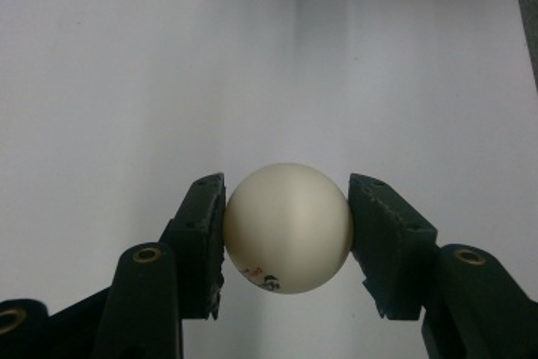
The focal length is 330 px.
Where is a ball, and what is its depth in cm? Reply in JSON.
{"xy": [289, 228], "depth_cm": 7.7}
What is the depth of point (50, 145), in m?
0.282
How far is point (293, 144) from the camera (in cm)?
24.4
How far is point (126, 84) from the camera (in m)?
0.286
